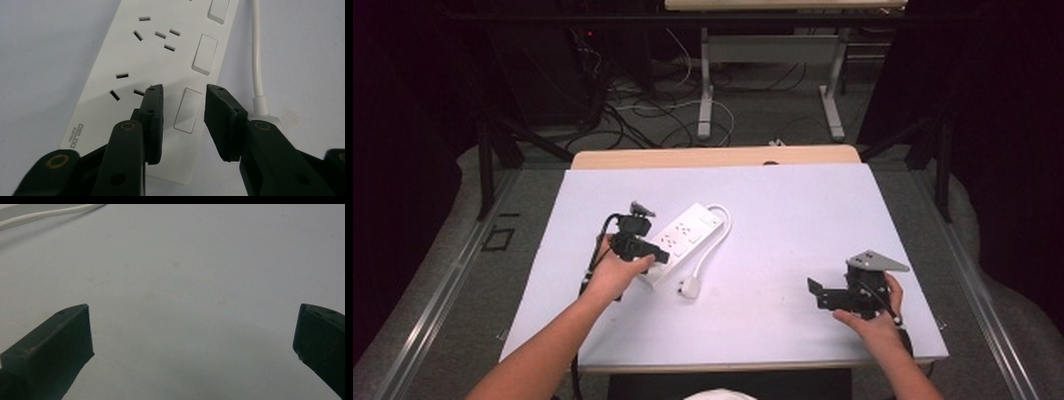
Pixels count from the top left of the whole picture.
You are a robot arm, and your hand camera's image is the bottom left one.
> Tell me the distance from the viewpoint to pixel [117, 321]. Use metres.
0.170 metres.
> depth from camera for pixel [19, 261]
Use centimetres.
22.6 centimetres.
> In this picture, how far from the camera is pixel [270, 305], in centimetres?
16.7 centimetres.
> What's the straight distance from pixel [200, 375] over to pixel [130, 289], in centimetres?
9.4 centimetres.
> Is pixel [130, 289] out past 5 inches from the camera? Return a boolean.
True
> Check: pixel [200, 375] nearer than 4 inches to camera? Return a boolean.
False
